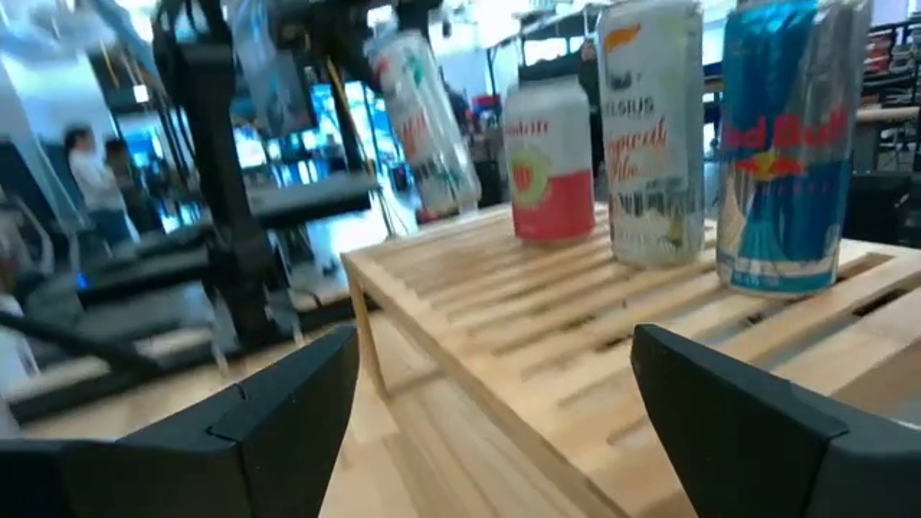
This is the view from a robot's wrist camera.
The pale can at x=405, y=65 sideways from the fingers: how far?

5.6 centimeters left, approximately.

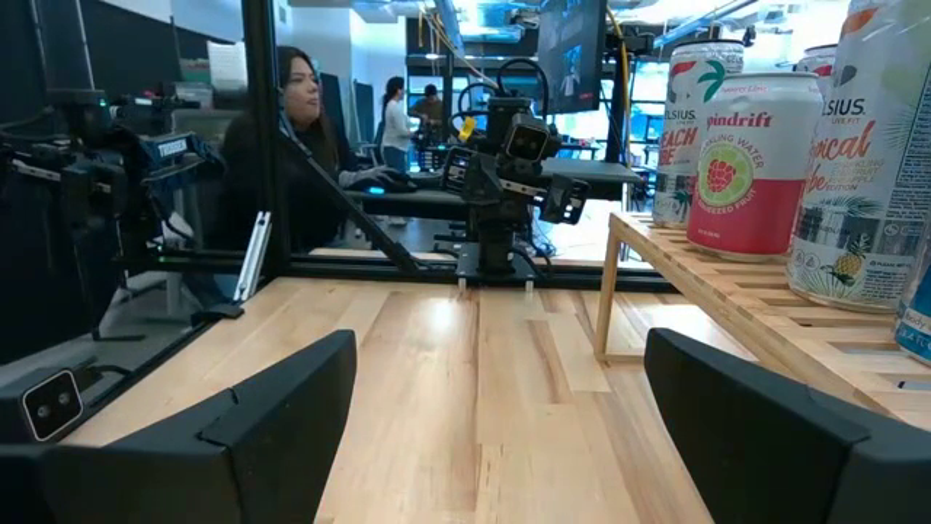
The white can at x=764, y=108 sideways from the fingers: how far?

17.9 centimeters right, approximately.

